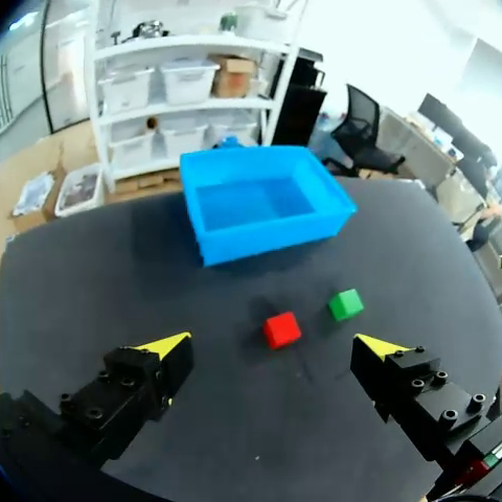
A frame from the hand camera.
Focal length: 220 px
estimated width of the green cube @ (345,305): 45 mm.
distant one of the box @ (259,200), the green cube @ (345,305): The box.
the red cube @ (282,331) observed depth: 226 mm.
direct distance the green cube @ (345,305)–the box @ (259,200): 220 mm.
